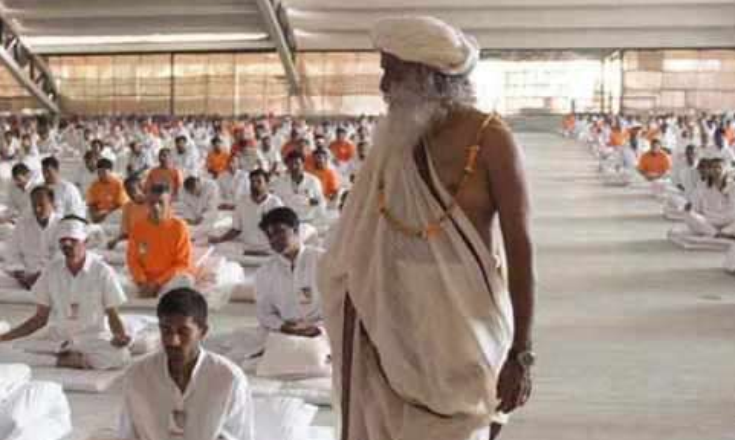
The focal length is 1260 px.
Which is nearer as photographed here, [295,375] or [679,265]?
[295,375]

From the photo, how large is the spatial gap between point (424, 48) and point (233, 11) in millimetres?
30410

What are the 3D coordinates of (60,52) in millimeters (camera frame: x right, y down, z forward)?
(-9071, -4952, 36678)

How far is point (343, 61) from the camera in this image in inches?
1467

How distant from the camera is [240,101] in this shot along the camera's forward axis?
3860 centimetres

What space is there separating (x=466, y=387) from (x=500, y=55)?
34652mm

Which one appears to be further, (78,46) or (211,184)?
(78,46)

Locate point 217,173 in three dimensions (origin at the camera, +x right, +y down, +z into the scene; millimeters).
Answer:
(-2166, -675, 18070)

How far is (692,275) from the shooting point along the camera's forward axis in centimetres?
1101

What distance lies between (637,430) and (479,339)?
3002 mm

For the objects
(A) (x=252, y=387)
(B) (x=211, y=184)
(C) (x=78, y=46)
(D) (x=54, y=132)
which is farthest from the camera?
(C) (x=78, y=46)

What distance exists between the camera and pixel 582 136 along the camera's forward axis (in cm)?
3320

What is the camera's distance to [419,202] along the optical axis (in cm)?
316

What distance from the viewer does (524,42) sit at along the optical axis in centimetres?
3341

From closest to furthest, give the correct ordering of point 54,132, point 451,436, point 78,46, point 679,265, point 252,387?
point 451,436, point 252,387, point 679,265, point 54,132, point 78,46

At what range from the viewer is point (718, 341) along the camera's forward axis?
26.5 ft

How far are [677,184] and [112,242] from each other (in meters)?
9.06

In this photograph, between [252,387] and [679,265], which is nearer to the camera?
[252,387]

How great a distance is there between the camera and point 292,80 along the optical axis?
118 ft

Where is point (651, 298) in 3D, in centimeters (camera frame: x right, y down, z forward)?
(215, 60, 977)

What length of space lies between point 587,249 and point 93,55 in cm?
2805

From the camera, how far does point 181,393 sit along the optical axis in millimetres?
4268

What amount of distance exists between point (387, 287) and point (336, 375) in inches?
11.4
